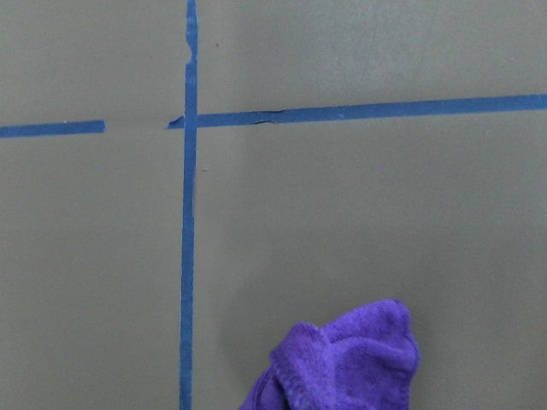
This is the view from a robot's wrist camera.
(1) Give the depth of the surface at (x=436, y=75) relative to the camera. A rough figure will do.
Solution: 27 cm
(2) Give the depth of the surface at (x=261, y=293) relative to the camera. A rough figure will do.
Solution: 28 cm
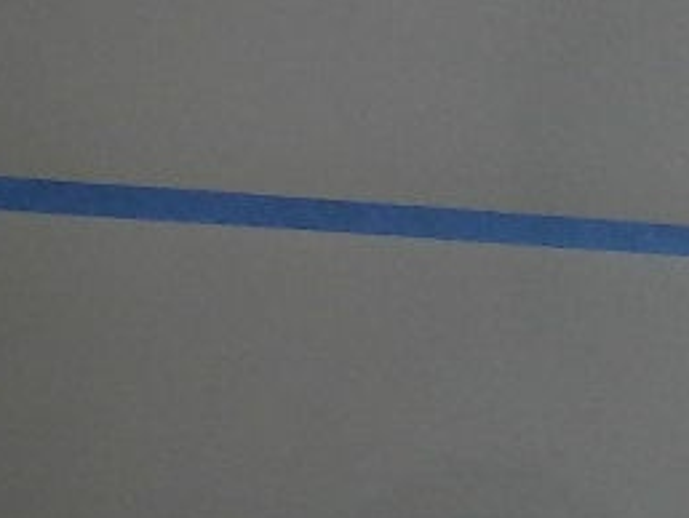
(3) Give the depth of the surface at (x=602, y=401) relative to the camera. A rough figure will do.
Solution: 39 cm
(4) Give the depth of the surface at (x=417, y=46) relative to the camera. A rough figure will do.
Solution: 38 cm
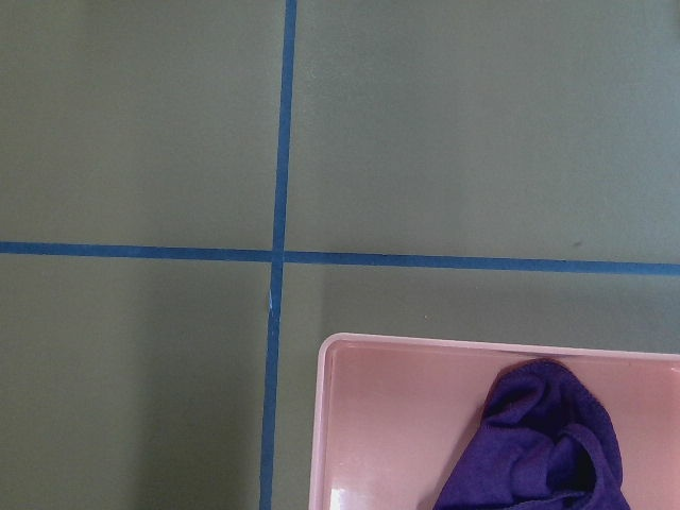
(5) Give the depth of the surface at (x=41, y=116) relative to the camera. A rough figure will do.
Solution: 43 cm
(6) Give the depth of the surface at (x=251, y=460) relative to the camera. A rough figure will do.
Solution: 39 cm
